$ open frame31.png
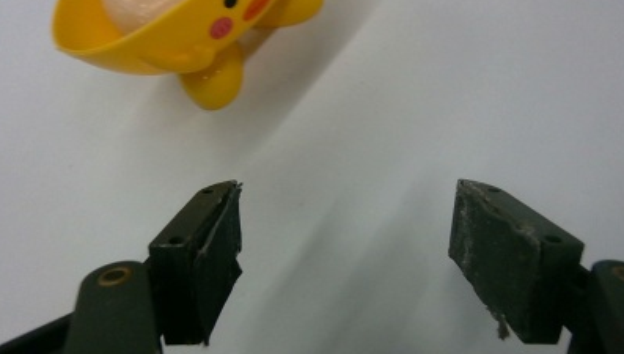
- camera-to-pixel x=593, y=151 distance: 0.120 meters
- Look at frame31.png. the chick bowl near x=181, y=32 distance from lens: 0.123 meters
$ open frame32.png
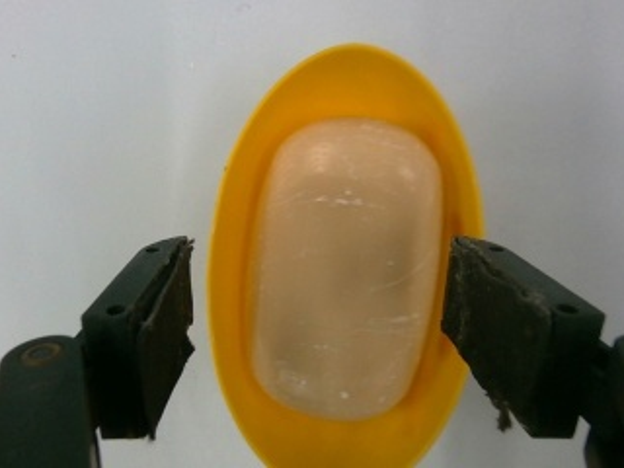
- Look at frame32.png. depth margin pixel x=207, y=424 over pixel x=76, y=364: 0.123 meters
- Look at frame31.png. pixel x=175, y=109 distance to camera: 0.171 meters
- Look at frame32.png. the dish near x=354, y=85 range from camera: 0.147 meters
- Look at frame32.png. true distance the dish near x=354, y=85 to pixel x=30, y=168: 0.150 meters
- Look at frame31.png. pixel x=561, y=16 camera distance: 0.142 meters
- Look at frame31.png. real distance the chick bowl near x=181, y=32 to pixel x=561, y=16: 0.155 meters
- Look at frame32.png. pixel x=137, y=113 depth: 0.179 meters
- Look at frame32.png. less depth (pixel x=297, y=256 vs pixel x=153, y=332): Pixel x=153, y=332
